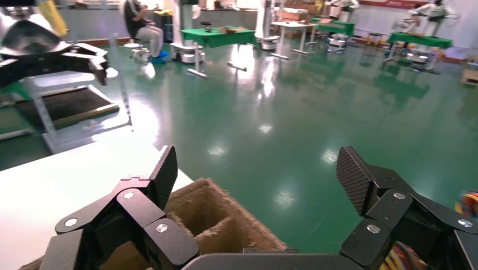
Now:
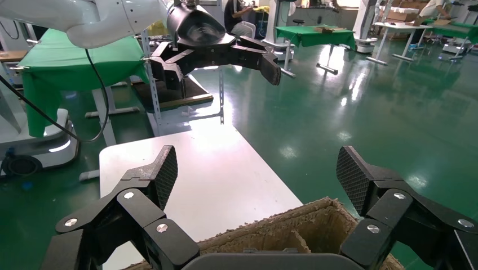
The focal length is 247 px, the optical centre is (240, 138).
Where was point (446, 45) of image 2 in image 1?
[332, 40]
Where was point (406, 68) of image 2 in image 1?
[305, 61]
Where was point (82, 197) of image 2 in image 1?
out of view
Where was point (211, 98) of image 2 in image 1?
[116, 108]
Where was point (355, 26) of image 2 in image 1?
[258, 26]
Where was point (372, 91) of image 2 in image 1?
[281, 83]
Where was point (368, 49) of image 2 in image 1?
[272, 46]
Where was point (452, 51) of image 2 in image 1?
[337, 44]
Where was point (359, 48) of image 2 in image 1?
[264, 46]
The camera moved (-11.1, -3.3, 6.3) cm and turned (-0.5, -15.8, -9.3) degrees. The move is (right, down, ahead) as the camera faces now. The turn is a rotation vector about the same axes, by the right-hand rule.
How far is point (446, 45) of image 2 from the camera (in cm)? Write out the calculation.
Same point in image 1: (332, 40)
Lens distortion: small
Corrected for the turn = (332, 40) rotated by (0.5, 15.8, 9.3) degrees = (440, 45)
Shift in x = 440 - 446 = -6 px, too small to triangulate
Estimated depth: about 557.0 cm
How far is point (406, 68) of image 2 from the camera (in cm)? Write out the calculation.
Same point in image 1: (305, 61)
Lens distortion: small
Corrected for the turn = (305, 61) rotated by (0.5, 15.8, 9.3) degrees = (400, 67)
Shift in x = 400 - 406 = -6 px, too small to triangulate
Estimated depth: about 445.3 cm
